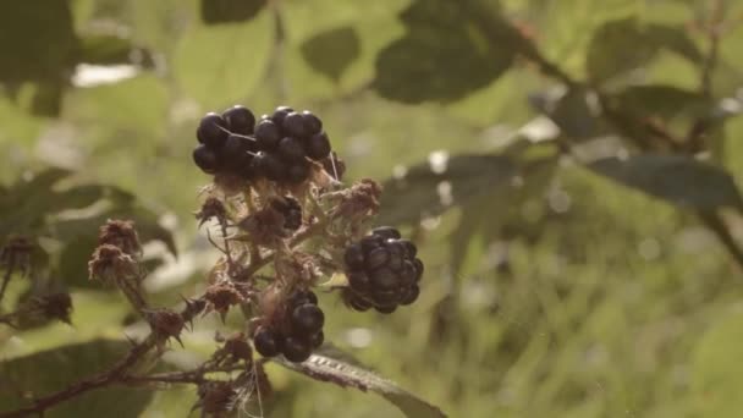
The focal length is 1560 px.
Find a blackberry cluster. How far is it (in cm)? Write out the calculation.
Location: (262, 144)
Edges: (197, 146), (329, 144)
Span in pixels = √((329 − 197)² + (146 − 144)²) = 132 px
Real span ≈ 2.7 cm
Depth = focal length × real span ÷ span in pixels = 1560 × 2.7 ÷ 132 = 31.9 cm
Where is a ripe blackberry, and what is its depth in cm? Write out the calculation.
Location: (381, 271)
Edges: (368, 308), (396, 230)
Span in pixels = √((396 − 368)² + (308 − 230)²) = 83 px
Real span ≈ 1.7 cm
Depth = focal length × real span ÷ span in pixels = 1560 × 1.7 ÷ 83 = 32.0 cm
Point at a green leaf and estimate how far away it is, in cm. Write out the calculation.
Location: (456, 182)
Edges: (381, 204), (554, 153)
Span in pixels = √((554 − 381)² + (204 − 153)²) = 180 px
Real span ≈ 5.6 cm
Depth = focal length × real span ÷ span in pixels = 1560 × 5.6 ÷ 180 = 48.5 cm
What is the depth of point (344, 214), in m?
0.328
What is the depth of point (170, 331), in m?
0.312
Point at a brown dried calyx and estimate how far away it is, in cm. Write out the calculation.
Location: (111, 264)
Edges: (88, 263), (137, 267)
Span in pixels = √((137 − 88)² + (267 − 263)²) = 49 px
Real span ≈ 1.0 cm
Depth = focal length × real span ÷ span in pixels = 1560 × 1.0 ÷ 49 = 31.8 cm
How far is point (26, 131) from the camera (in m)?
0.616
